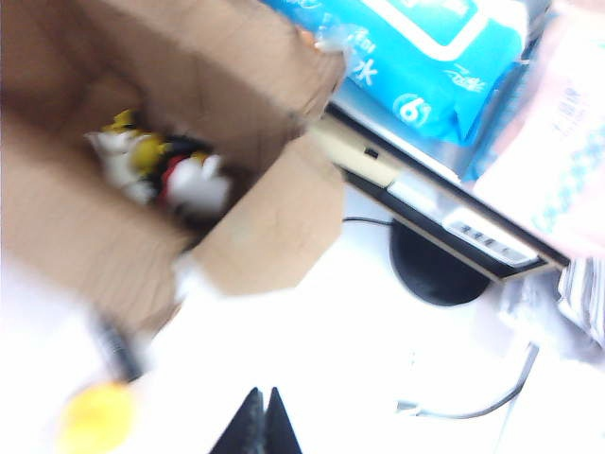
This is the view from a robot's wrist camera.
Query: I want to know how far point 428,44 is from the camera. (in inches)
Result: Looks like 11.3 in.
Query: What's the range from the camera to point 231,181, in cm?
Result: Estimated at 35.7 cm.
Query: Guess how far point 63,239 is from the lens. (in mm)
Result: 234 mm.
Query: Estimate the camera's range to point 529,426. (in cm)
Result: Somewhere near 39.1 cm.
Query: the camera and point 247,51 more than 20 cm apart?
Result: Yes
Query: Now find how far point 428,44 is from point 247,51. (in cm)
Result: Close to 12.2 cm.
